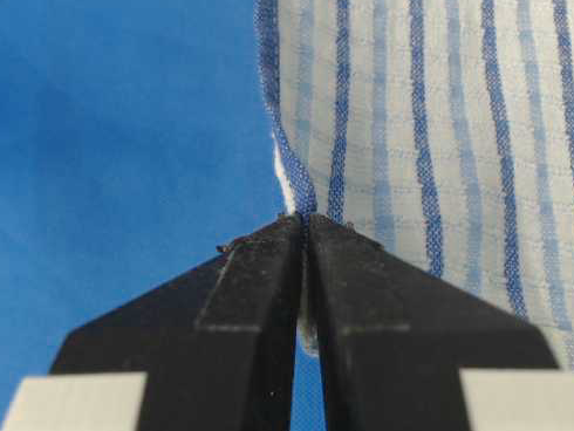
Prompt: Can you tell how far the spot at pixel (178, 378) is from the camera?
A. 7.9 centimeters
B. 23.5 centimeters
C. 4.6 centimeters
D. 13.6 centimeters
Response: A.

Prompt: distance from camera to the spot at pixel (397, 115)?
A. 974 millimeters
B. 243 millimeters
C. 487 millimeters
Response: B.

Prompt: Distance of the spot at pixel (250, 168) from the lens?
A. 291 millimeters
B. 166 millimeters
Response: A.

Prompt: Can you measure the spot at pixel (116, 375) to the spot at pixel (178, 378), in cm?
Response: 0.6 centimeters

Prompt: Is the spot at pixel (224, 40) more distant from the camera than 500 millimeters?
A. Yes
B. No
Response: B.

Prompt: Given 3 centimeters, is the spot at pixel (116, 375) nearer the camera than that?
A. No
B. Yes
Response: A.

